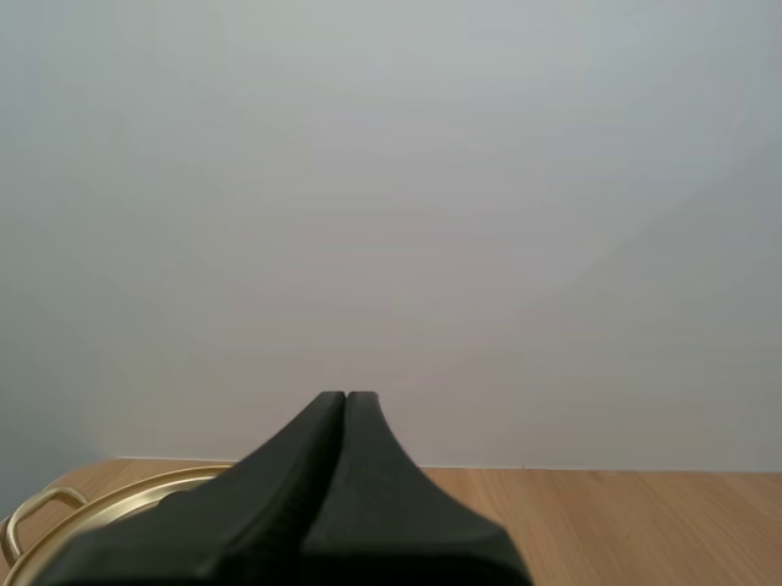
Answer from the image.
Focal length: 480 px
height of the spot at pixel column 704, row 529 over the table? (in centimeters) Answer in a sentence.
Its height is 0.0 cm.
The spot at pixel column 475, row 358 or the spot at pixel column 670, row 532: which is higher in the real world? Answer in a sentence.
The spot at pixel column 475, row 358 is higher.
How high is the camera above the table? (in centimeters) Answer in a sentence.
It's 27.5 cm up.
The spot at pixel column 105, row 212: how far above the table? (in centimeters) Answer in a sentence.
It's 26.3 cm up.
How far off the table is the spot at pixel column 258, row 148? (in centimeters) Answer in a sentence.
It's 32.3 cm up.
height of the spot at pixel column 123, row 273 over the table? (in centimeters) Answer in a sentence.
It's 20.2 cm up.
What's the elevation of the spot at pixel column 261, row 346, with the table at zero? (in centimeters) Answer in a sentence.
It's 12.7 cm up.
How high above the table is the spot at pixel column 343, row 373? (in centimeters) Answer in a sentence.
It's 10.0 cm up.
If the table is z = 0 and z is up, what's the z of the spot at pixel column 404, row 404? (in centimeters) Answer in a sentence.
It's 6.8 cm up.
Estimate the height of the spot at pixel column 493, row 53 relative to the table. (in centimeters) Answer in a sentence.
It's 40.5 cm up.
